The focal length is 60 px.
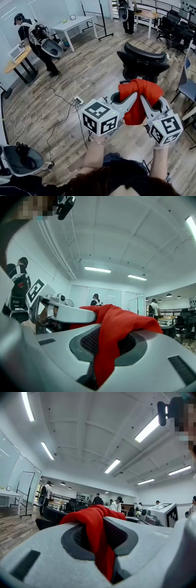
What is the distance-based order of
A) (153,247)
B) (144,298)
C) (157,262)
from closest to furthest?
(153,247)
(157,262)
(144,298)

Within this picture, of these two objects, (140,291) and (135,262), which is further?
(140,291)

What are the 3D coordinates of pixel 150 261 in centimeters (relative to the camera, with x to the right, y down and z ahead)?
(296.8, -198.3, 222.6)

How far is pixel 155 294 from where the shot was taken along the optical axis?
2942 millimetres

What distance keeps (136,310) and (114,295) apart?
5.869 feet

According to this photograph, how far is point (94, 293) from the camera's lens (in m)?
3.918

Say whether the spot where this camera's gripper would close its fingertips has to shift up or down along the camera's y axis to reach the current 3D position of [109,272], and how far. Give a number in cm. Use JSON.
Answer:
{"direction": "up", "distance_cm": 115.7}

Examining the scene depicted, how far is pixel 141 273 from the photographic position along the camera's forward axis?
3.259 m

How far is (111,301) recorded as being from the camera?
12.559 ft

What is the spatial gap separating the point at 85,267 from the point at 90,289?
5.122 feet

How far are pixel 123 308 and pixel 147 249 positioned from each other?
12.556ft

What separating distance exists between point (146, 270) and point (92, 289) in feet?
13.317

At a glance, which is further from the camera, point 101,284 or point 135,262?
point 101,284

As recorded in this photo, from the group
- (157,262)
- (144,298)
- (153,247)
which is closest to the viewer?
(153,247)

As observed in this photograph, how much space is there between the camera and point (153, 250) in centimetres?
159.3

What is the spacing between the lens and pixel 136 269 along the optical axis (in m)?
3.033

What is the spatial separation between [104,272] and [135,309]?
3194mm

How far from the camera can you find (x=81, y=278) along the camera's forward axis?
161.72 inches

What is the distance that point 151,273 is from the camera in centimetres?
304.3

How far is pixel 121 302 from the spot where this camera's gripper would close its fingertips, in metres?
4.083

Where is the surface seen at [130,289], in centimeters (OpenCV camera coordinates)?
(250.2, -38.0, 403.2)

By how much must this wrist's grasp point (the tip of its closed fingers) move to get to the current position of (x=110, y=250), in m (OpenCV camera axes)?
(0.540, -2.287, 2.364)

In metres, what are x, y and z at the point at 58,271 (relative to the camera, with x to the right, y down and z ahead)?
(-2.154, -1.161, 2.751)

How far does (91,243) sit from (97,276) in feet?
7.303

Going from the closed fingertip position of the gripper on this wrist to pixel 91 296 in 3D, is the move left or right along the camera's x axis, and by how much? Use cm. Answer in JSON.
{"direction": "left", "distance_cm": 43.3}

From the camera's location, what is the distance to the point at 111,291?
156.08 inches
